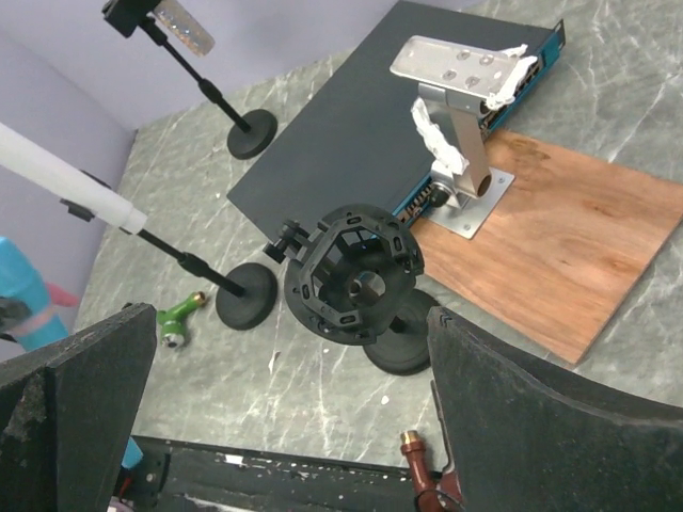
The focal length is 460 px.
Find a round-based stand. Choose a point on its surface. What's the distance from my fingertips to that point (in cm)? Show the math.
Where the fingertips would meet: pixel (289, 312), depth ≈ 14.9 cm
Round-based stand: pixel (247, 143), depth ≈ 87.7 cm
Ahead = object depth − fingertip depth = 87.7 − 14.9 = 72.8 cm
Right of the fingertips ≈ -10.8 cm
Down from the fingertips ≈ -22.8 cm
Straight-line distance = √(ahead² + right² + down²) = √(72.8² + (-10.8)² + (-22.8)²) = 77.0 cm
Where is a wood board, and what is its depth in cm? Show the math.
Location: (552, 264)
Edges: (490, 314), (589, 156)
Size in the image = √((589 − 490)² + (314 − 156)²) = 186 px
Actual size ≈ 22.1 cm
Depth = focal length × actual size ÷ size in the image = 460 × 22.1 ÷ 186 = 54.7 cm
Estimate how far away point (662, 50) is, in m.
0.563
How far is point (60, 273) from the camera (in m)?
0.974
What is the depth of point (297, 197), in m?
0.688
